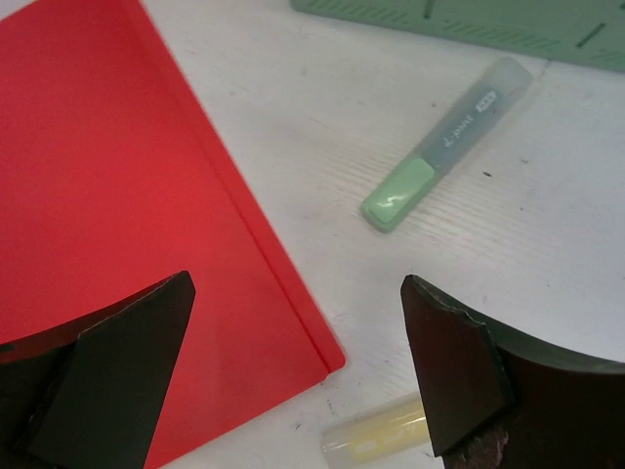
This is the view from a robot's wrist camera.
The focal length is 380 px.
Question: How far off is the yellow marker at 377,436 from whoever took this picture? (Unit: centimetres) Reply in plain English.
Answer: The z-distance from the camera to the yellow marker at 377,436 is 22.9 cm.

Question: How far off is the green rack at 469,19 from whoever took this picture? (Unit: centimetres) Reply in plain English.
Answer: The z-distance from the camera to the green rack at 469,19 is 19.6 cm.

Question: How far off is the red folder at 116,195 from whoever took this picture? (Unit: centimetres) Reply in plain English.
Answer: The z-distance from the camera to the red folder at 116,195 is 25.1 cm.

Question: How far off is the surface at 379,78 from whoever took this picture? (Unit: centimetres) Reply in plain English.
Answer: The z-distance from the camera to the surface at 379,78 is 22.7 cm.

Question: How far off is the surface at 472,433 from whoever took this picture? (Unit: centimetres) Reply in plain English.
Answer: The z-distance from the camera to the surface at 472,433 is 8.6 cm.

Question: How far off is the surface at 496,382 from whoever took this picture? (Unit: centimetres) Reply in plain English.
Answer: The z-distance from the camera to the surface at 496,382 is 7.5 cm.

